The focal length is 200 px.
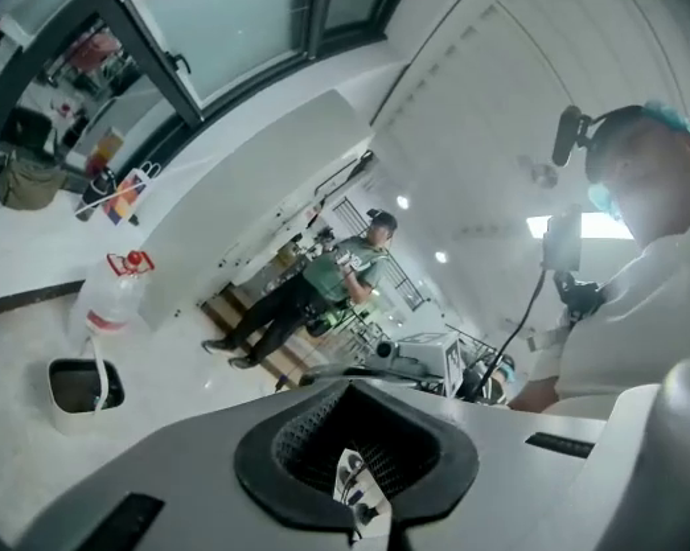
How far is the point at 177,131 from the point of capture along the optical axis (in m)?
0.802

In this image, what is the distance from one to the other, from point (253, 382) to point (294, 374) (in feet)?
1.699

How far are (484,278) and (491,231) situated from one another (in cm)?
91.5

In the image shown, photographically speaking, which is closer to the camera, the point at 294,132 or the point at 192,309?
the point at 294,132

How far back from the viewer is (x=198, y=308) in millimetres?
1465

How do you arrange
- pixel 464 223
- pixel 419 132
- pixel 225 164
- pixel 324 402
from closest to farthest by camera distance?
pixel 324 402
pixel 225 164
pixel 419 132
pixel 464 223

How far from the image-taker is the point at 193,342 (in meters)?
1.174

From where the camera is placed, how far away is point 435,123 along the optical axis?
5.348 feet

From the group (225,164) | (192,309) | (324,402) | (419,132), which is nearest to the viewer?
(324,402)

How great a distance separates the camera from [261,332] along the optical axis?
5.604ft

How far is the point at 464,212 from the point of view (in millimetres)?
2184

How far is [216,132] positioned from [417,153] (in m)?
2.101

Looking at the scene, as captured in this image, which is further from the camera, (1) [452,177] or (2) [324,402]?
(1) [452,177]

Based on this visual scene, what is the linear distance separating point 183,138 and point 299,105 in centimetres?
71.1

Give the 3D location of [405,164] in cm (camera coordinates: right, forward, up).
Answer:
(79.1, 240.1, 146.6)

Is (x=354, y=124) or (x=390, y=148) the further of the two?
(x=390, y=148)

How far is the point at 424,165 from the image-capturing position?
2158 mm

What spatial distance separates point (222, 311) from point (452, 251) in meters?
3.149

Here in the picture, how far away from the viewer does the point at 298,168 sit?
3.422ft

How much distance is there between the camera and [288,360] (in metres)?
1.910

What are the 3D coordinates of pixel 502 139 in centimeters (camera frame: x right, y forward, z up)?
(129.9, 122.0, 113.2)

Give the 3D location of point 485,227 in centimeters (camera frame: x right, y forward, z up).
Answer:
(166.7, 207.5, 57.4)

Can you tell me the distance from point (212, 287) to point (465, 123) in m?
2.542
